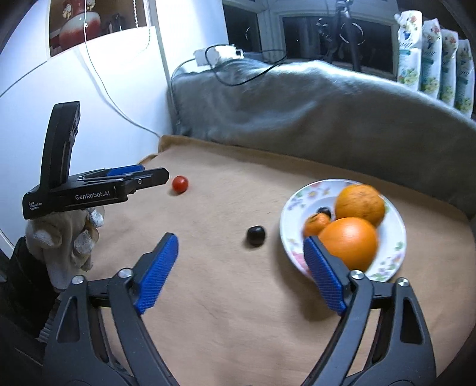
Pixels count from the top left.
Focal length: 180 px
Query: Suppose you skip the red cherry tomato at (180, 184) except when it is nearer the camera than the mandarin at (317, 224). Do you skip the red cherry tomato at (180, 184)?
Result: Yes.
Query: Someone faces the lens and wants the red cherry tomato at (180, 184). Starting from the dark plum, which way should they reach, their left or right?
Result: Right.
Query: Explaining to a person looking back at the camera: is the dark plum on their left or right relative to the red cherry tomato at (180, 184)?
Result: Left.
